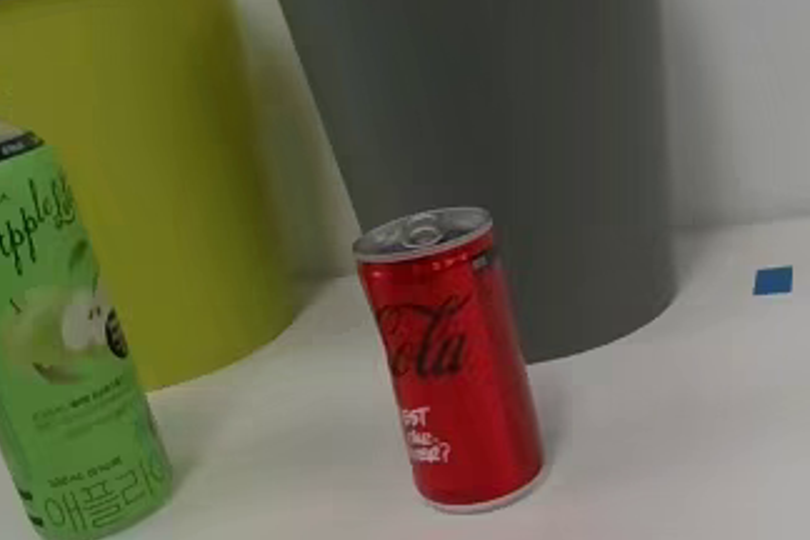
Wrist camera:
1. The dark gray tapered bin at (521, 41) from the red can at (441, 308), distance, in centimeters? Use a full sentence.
The actual distance between the dark gray tapered bin at (521, 41) and the red can at (441, 308) is close to 15.0 cm.
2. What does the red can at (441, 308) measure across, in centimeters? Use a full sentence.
A gripper closing on the red can at (441, 308) needs an opening of about 4.7 cm.
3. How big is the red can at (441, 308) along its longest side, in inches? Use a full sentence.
Tip to tip, the red can at (441, 308) measures about 4.4 in.
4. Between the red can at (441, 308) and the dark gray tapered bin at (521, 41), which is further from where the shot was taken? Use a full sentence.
Checking the dark gray tapered bin at (521, 41) against the red can at (441, 308), the farther from the camera turns out to be the dark gray tapered bin.
